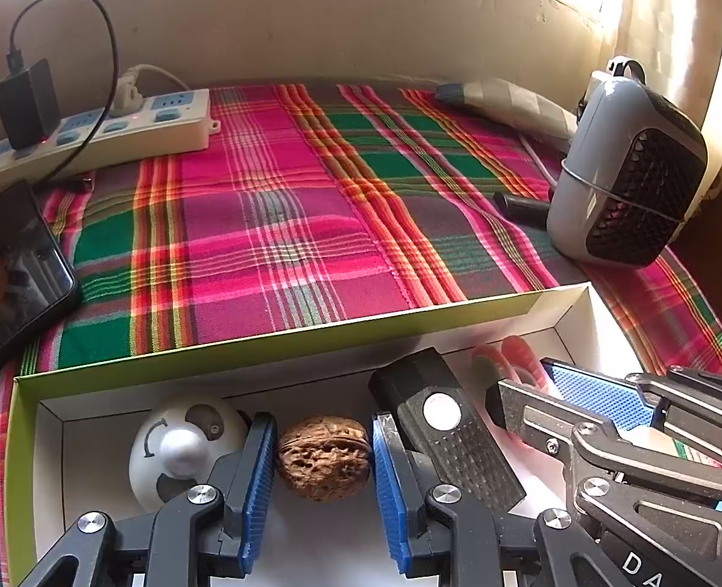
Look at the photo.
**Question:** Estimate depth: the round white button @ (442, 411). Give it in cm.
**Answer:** Around 11.5 centimeters

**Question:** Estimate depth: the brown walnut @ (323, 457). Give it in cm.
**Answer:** Around 9.7 centimeters

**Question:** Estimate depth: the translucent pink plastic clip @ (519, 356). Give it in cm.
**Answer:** Around 14.3 centimeters

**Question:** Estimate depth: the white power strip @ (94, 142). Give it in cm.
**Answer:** Around 19.7 centimeters

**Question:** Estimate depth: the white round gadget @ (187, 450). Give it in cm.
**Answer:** Around 8.9 centimeters

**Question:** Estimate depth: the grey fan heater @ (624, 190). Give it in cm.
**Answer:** Around 17.5 centimeters

